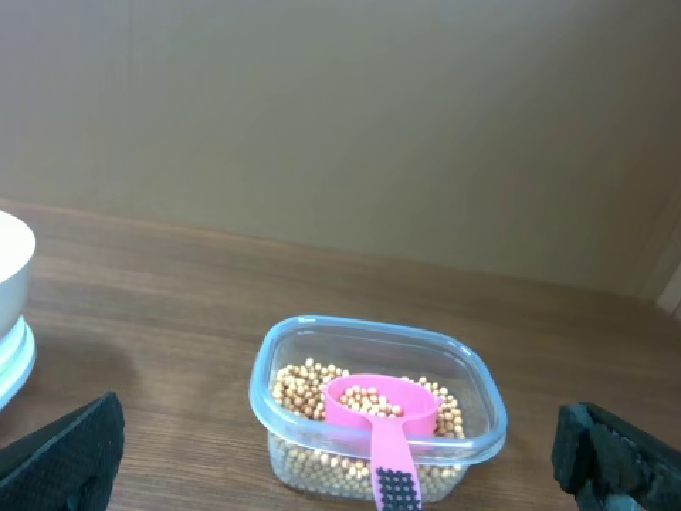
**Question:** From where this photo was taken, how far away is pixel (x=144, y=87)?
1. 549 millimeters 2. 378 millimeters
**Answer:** 1.

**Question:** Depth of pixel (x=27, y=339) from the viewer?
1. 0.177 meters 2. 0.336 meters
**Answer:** 2.

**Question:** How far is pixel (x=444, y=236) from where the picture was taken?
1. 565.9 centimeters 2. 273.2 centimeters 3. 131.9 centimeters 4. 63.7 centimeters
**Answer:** 4.

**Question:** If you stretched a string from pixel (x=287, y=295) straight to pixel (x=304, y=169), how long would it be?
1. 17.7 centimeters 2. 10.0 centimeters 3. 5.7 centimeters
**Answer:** 1.

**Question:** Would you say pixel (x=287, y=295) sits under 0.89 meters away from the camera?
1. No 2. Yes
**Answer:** 2.

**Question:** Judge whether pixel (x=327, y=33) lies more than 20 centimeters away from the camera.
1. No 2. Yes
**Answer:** 2.

